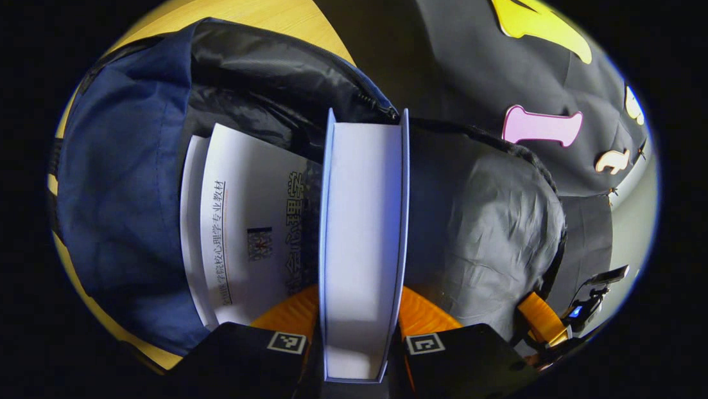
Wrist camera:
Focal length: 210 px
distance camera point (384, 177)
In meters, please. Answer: Roughly 0.097m from the viewpoint.
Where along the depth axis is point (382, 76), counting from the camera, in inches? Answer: 15.0in or so.
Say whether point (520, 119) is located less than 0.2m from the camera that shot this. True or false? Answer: False
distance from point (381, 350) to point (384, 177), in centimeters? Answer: Just about 11.6cm.
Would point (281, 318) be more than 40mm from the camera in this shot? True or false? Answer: True
